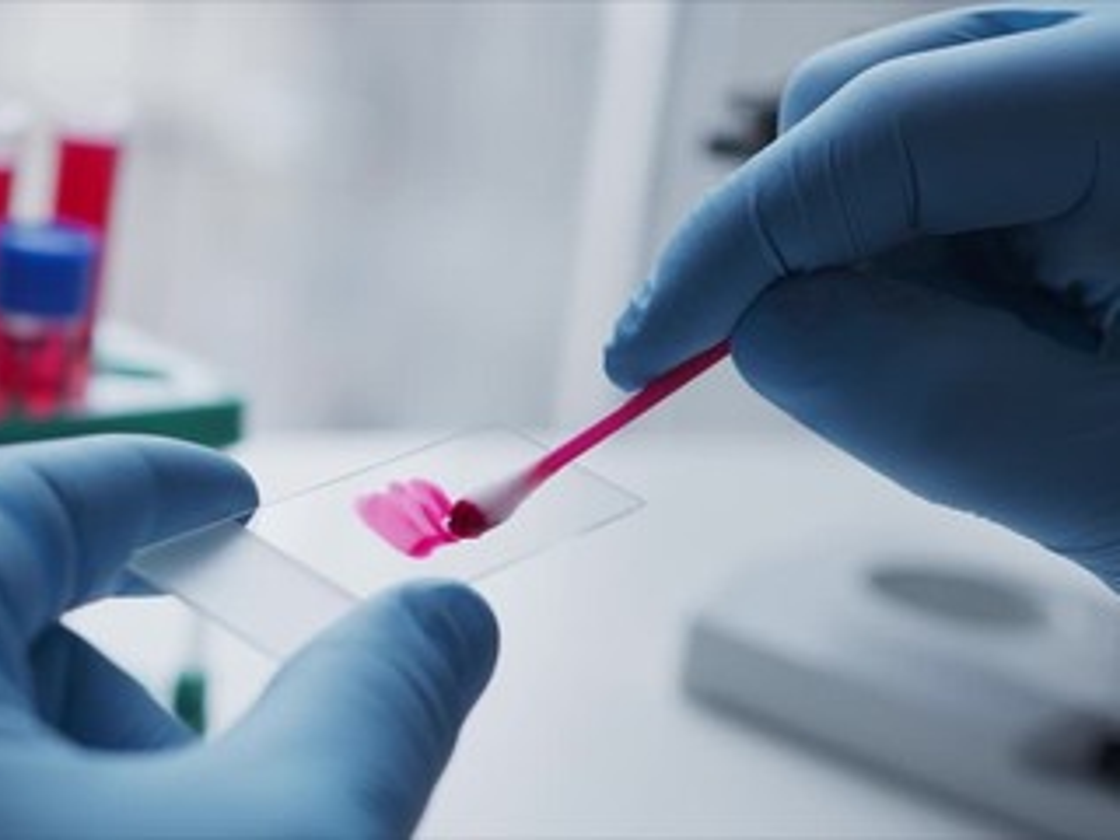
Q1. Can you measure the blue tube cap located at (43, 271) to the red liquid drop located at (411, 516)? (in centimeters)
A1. 12.7 cm

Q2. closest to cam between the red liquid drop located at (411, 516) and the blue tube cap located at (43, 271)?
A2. the red liquid drop

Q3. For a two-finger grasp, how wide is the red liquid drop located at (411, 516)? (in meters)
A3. 0.010 m

